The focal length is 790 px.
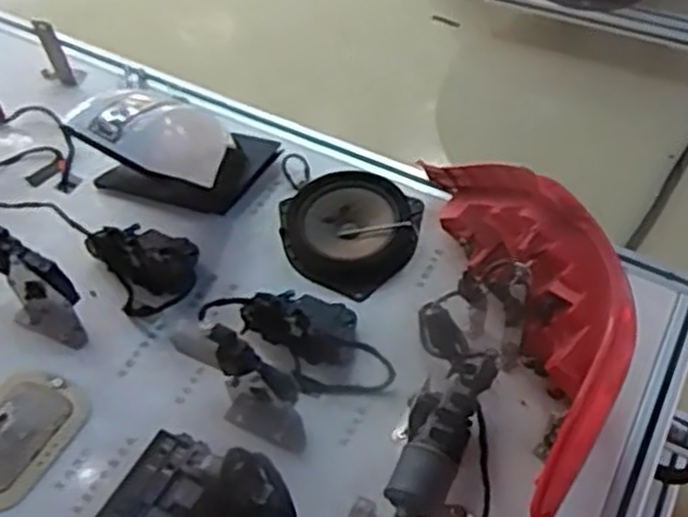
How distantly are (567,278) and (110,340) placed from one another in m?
0.547

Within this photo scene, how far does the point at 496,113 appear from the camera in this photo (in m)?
1.847

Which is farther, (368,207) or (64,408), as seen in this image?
(368,207)

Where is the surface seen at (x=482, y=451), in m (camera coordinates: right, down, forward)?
(0.153, 0.212, 0.850)

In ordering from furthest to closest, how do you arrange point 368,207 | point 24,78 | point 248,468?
point 24,78
point 368,207
point 248,468

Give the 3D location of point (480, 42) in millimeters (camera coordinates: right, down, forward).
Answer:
(348, -540, 1964)

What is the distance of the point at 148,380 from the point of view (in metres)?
0.953

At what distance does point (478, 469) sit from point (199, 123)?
51.9 cm

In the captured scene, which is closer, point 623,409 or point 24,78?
point 623,409

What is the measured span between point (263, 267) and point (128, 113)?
0.887ft

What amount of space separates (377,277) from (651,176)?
934 millimetres

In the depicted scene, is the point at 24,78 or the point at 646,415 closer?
the point at 646,415

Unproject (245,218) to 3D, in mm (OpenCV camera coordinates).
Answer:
(-127, -53, 1083)

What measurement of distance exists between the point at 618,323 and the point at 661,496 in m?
0.512

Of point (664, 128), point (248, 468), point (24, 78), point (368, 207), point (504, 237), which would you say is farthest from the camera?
point (664, 128)

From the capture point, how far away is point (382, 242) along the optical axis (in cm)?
102.1

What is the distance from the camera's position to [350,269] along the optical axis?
40.08 inches

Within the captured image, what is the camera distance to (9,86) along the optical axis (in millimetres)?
1236

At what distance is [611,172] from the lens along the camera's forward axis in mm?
1693

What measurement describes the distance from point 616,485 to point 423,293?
1.078 ft

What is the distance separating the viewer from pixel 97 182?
1.121 meters

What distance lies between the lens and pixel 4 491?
0.884 m

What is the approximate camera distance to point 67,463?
905mm
